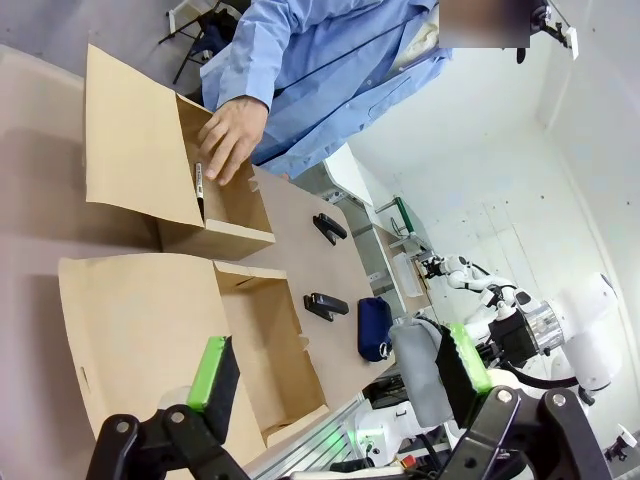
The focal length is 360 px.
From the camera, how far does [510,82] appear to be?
111.62 inches

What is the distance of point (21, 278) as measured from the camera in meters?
0.277

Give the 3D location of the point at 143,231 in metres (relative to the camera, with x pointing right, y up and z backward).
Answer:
(-0.245, 0.019, -0.465)

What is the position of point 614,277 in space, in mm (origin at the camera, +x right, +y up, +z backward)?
(2835, -310, -2664)

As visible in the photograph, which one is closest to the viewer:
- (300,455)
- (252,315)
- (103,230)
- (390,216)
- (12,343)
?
(12,343)

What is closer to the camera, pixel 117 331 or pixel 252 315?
pixel 117 331

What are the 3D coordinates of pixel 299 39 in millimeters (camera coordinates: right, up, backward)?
(-44, 447, -702)

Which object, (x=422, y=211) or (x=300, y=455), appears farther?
(x=422, y=211)

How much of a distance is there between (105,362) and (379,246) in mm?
1862

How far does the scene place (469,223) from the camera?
11.265ft

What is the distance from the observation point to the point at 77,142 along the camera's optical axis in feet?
1.324

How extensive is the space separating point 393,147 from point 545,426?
140.51 inches

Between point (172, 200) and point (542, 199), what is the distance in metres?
3.667

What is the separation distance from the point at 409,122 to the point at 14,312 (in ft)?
10.908

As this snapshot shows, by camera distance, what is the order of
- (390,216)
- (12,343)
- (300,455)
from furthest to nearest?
(390,216) → (300,455) → (12,343)

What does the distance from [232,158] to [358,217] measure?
5.487 feet

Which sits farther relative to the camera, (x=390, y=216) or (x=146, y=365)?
(x=390, y=216)

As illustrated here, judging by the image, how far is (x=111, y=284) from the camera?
313mm

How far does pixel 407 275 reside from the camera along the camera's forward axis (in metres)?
2.212

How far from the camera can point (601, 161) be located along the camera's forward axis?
2.537 metres

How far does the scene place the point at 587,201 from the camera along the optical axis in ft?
9.514

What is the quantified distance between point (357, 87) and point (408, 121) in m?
2.594

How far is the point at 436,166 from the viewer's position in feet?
12.192
